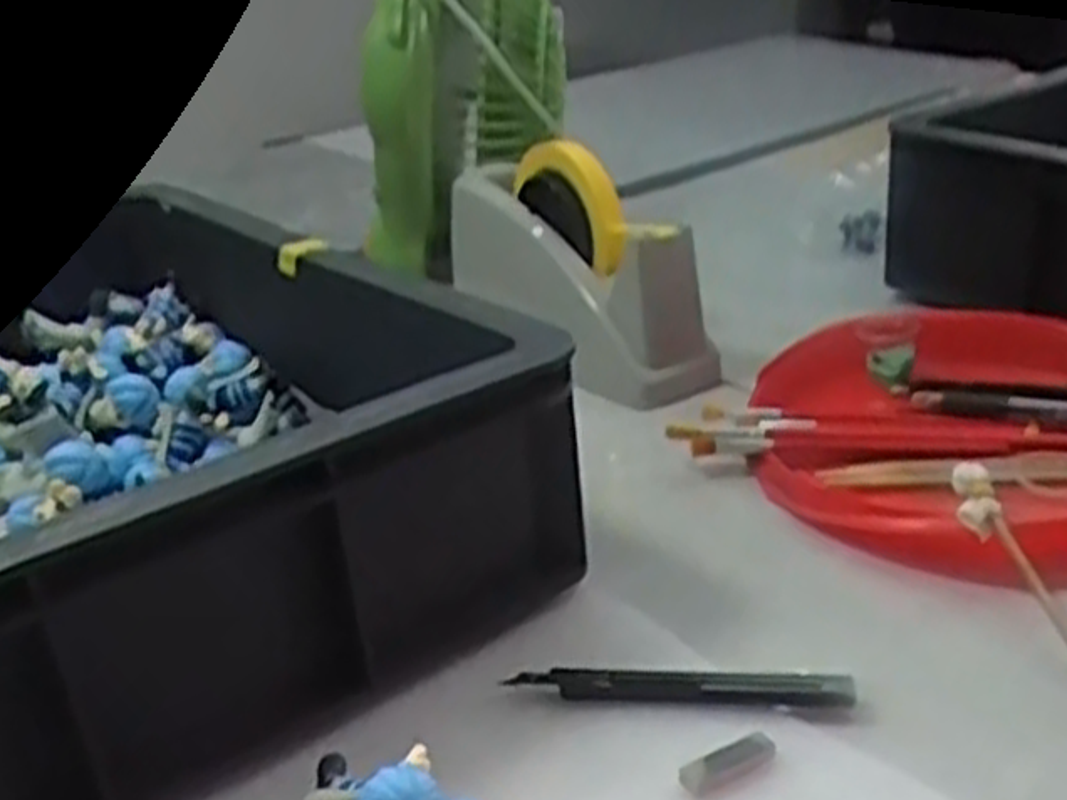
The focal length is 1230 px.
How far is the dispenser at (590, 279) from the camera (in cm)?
79.4
